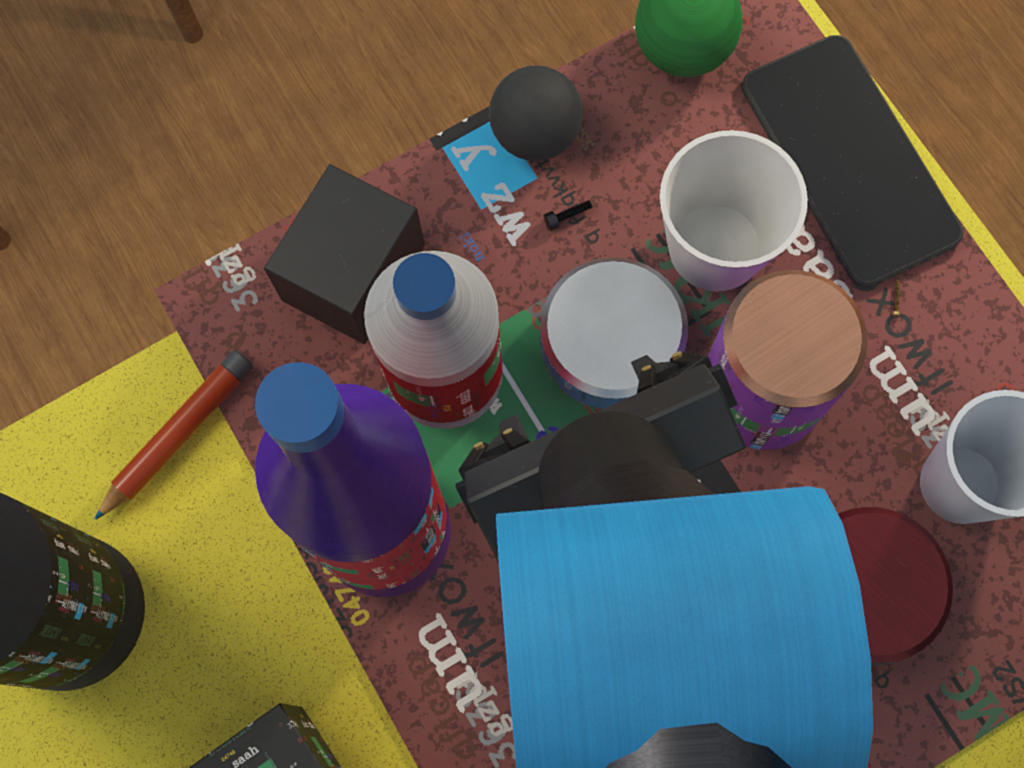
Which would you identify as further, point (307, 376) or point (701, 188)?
point (701, 188)

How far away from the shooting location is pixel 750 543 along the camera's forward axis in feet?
1.291

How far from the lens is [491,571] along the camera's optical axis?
77.2 cm

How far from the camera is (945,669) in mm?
754

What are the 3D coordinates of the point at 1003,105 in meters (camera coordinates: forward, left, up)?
(1.795, -0.654, 0.370)

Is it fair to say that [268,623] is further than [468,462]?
Yes

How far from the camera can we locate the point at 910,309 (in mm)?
809

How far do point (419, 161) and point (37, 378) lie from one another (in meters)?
1.042

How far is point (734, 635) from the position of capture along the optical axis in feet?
1.246

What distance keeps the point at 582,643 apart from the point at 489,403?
1.361 ft

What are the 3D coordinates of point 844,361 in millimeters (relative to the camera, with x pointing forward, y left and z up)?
(687, -169, 11)

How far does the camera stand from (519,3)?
72.65 inches

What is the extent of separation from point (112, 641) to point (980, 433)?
49.2cm

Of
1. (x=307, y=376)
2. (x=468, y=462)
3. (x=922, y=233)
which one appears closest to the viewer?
(x=307, y=376)

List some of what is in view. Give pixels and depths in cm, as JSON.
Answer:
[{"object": "bottle", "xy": [349, 481], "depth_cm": 55.2}]

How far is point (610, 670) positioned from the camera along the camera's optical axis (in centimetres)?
37.8

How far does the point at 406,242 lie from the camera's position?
78.3cm

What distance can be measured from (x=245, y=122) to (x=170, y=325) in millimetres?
296
